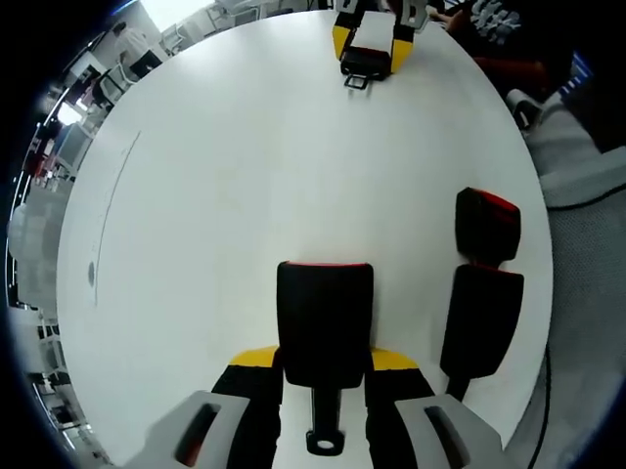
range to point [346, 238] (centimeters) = 14.0
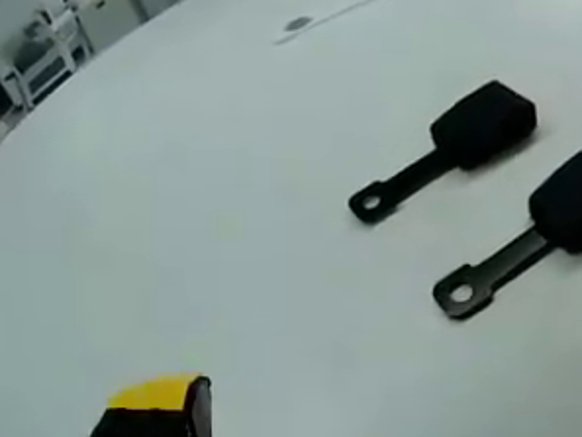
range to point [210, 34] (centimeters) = 65.4
